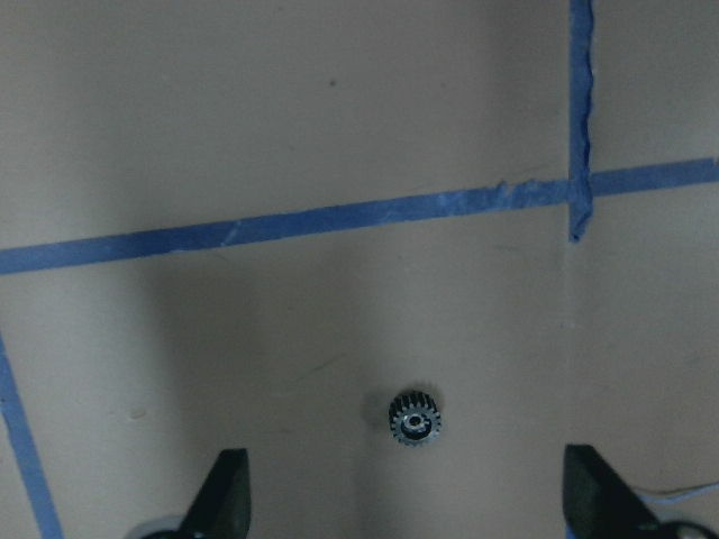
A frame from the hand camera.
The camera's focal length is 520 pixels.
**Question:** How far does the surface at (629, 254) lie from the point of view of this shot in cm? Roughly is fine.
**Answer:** 22 centimeters

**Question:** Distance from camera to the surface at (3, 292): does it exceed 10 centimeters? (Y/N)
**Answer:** Y

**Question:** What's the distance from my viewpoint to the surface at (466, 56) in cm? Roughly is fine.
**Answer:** 19 centimeters

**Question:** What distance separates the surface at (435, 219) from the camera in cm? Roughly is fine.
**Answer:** 21 centimeters

